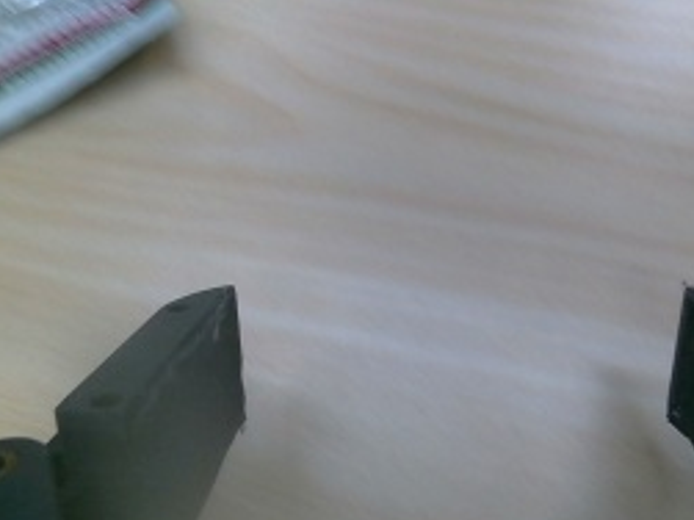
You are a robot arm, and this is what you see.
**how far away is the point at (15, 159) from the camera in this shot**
Somewhere near 0.19 meters.

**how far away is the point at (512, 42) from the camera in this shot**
Somewhere near 0.18 meters.

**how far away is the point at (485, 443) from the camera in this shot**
Somewhere near 0.14 meters.

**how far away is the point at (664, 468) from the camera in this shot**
Somewhere near 0.13 meters.

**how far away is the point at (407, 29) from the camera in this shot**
Somewhere near 0.19 meters.

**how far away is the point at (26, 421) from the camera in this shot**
Somewhere near 0.16 meters.

